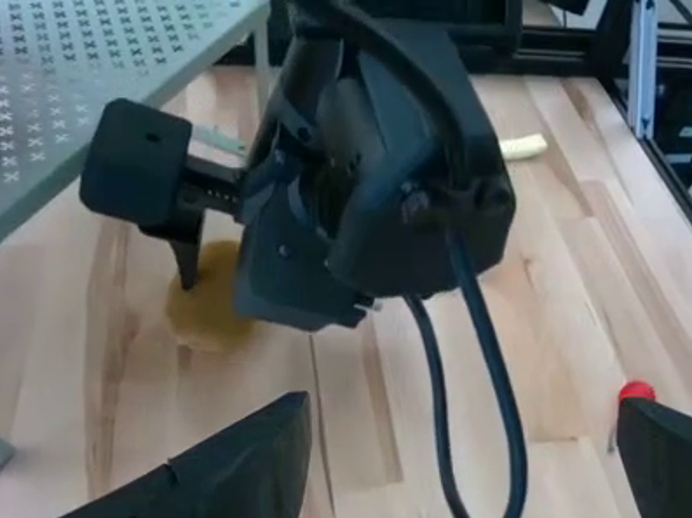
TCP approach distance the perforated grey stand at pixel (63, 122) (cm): 19.2
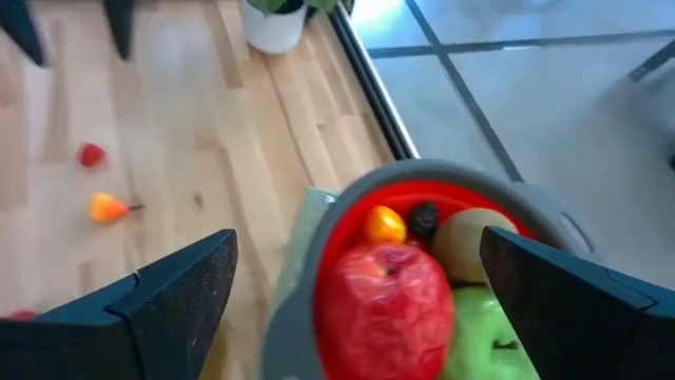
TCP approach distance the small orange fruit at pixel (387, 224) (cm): 10.7
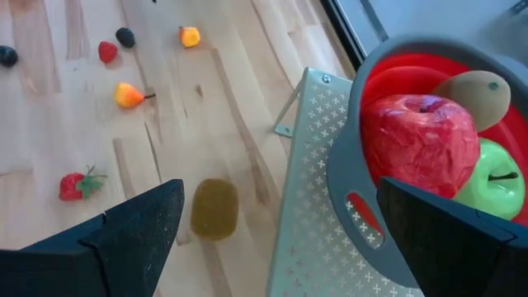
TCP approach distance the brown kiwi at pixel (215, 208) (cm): 16.6
